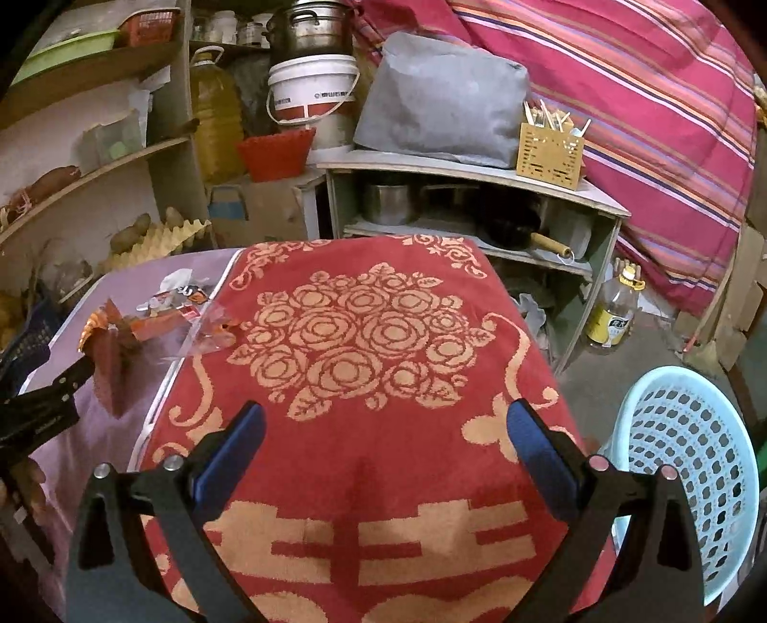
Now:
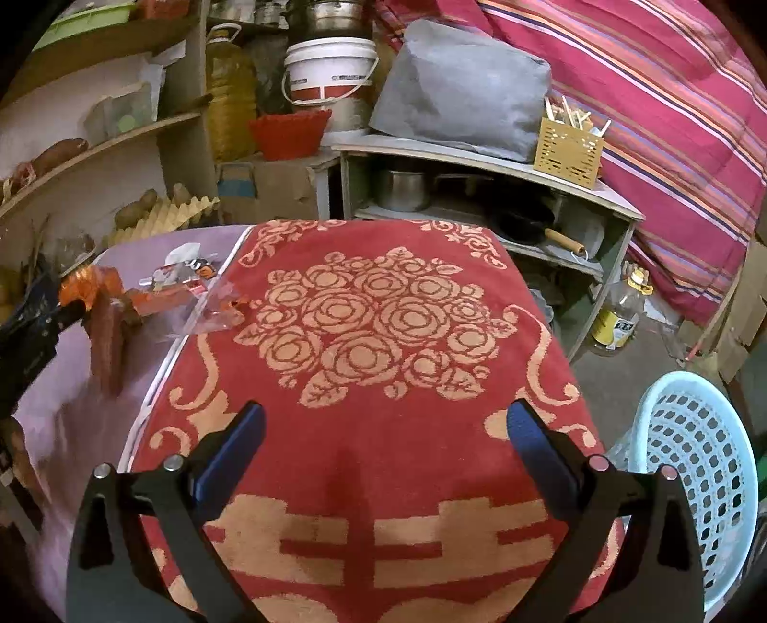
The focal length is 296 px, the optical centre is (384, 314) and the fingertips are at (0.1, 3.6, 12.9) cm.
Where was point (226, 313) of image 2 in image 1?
[218, 335]
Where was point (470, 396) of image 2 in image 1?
[448, 403]
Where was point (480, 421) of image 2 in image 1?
[458, 428]
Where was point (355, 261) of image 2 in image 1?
[339, 279]
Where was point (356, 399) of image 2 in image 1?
[340, 411]
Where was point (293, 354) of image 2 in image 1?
[281, 371]
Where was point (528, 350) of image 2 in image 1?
[506, 356]
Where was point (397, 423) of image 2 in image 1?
[378, 432]
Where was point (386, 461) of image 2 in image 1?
[369, 467]
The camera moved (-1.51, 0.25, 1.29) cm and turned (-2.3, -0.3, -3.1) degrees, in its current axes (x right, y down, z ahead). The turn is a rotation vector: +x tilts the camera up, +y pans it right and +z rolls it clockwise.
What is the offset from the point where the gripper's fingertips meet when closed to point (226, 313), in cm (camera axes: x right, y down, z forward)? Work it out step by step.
Same point in image 1: (218, 335)
Lens distortion: too large to triangulate
Depth: about 24.6 cm
Right of the camera: about -14.6 cm
Down from the camera: about -0.1 cm
Offset = (right, down, depth) - fingertips = (-14.6, -0.1, 24.6) - (0.1, 3.6, 12.9) = (-14.7, -3.7, 11.7) cm
Between the fingers? no
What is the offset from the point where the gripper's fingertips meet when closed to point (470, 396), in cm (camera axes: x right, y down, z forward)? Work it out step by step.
Same point in image 1: (448, 403)
Lens distortion: too large to triangulate
Depth: about 19.2 cm
Right of the camera: about 5.9 cm
Down from the camera: about 5.6 cm
Offset = (right, down, depth) - fingertips = (5.9, 5.6, 19.2) - (0.1, 3.6, 12.9) = (5.8, 2.0, 6.3) cm
Between the fingers? no
